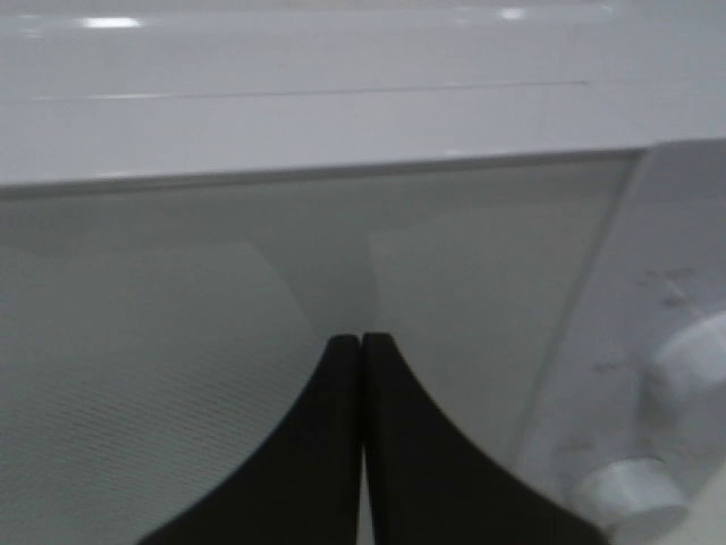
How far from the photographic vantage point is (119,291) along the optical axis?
12.0 cm

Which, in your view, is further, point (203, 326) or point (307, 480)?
point (203, 326)

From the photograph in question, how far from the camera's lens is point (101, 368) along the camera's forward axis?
0.428 ft

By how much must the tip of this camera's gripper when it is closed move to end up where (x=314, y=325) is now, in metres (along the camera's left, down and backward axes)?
(0.011, -0.013, -0.012)

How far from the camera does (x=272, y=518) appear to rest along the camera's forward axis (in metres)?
0.061

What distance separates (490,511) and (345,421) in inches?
1.15

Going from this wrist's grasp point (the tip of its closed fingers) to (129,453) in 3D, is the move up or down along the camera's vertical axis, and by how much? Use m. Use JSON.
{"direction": "down", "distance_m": 0.022}

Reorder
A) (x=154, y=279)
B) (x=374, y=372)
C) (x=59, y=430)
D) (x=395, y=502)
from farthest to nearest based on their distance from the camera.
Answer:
(x=59, y=430) → (x=154, y=279) → (x=374, y=372) → (x=395, y=502)

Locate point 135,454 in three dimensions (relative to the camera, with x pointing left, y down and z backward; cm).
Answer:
(5.9, 5.4, -14.8)

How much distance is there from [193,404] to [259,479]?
3.07 inches

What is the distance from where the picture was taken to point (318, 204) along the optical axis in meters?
0.115

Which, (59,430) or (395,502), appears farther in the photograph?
(59,430)

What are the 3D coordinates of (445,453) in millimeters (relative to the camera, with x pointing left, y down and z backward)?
(-11, 27, -75)

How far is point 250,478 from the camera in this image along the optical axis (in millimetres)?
70

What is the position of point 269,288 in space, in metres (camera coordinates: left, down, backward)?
(0.020, 0.009, -0.125)

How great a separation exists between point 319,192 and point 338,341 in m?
0.031

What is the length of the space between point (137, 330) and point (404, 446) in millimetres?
75

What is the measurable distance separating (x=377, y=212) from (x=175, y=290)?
0.153 feet

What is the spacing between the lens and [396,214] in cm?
11.9

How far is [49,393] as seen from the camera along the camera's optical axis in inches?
5.23

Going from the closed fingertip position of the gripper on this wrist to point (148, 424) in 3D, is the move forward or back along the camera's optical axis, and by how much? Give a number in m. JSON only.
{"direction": "forward", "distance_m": 0.022}

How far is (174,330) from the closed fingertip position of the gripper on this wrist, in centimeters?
4.5

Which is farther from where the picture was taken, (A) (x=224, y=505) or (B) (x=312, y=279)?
(B) (x=312, y=279)

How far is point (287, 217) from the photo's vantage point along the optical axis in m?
0.116

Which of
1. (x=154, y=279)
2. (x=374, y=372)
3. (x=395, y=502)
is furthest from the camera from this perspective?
(x=154, y=279)

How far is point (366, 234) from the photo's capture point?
12.1cm
